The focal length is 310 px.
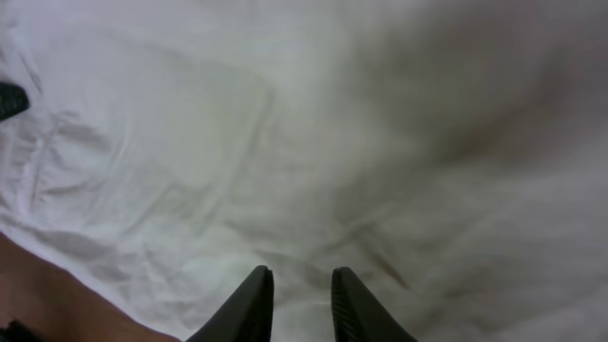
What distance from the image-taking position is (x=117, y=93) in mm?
215

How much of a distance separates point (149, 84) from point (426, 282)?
0.670 ft

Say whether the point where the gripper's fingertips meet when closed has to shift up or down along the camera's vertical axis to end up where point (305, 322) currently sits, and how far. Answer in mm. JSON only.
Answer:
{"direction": "down", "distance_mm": 67}

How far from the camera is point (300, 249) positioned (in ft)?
0.618

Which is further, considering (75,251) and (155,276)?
(75,251)

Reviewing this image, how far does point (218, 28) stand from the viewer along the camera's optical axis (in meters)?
0.167

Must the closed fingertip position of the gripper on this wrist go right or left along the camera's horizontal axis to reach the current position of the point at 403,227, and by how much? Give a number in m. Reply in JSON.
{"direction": "right", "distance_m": 0.052}

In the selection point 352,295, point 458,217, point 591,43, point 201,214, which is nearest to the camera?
point 352,295

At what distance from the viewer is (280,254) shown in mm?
196

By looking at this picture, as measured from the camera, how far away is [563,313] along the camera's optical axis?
5.42 inches

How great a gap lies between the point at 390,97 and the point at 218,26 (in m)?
0.100

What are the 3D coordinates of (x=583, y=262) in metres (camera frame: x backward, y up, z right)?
(-0.129, -0.039, 0.119)

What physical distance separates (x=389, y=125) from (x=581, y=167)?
76 mm

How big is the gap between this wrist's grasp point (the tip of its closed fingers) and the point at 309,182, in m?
0.082

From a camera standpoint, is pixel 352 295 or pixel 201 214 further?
pixel 201 214

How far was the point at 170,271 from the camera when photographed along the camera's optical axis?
0.818 feet

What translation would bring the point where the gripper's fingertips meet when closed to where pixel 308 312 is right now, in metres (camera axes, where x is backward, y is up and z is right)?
(-0.106, -0.058, 0.005)

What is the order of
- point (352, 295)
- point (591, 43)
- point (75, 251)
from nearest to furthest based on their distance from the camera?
point (352, 295) < point (591, 43) < point (75, 251)

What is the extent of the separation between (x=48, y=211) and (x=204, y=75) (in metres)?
0.248

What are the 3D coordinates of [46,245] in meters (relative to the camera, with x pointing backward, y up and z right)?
(-0.321, -0.080, -0.269)

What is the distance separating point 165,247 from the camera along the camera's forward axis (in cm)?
24.3

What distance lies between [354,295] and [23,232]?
1.356 ft

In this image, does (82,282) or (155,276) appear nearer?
(155,276)

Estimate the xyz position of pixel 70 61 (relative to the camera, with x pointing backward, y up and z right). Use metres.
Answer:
(-0.225, 0.080, -0.170)

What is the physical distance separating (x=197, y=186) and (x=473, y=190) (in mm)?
164

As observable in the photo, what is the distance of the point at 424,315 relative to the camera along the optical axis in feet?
0.547

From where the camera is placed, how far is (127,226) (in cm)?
25.6
